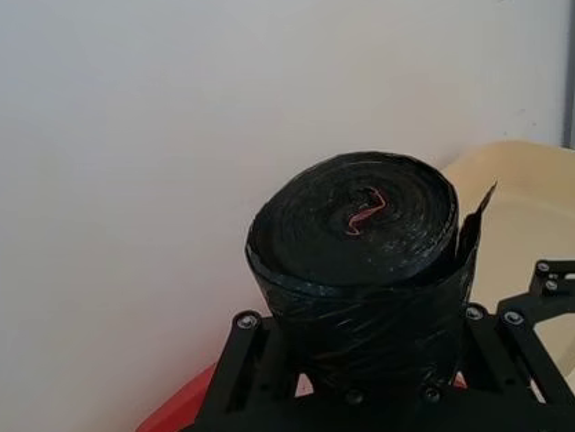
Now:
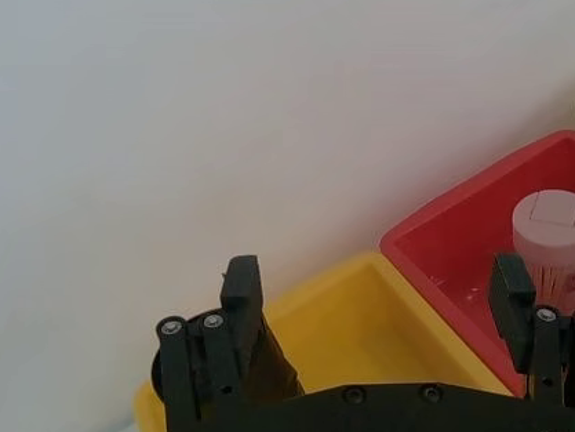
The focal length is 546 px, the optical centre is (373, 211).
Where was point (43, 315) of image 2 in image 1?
out of view
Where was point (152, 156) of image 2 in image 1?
out of view
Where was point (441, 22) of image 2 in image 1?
[185, 227]
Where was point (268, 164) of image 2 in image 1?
[7, 378]
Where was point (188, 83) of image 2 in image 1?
out of view
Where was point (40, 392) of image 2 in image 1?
out of view
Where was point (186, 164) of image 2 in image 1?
out of view
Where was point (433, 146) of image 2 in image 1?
[191, 331]
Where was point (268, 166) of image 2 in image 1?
[7, 379]
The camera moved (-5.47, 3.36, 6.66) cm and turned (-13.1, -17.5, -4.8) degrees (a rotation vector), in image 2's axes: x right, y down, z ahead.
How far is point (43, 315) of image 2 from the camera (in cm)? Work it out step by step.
Same point in image 1: out of view, so can't triangulate
Estimated depth ≈ 31.8 cm
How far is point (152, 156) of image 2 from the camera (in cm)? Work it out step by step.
Same point in image 1: out of view, so can't triangulate
Estimated depth ≈ 30.7 cm
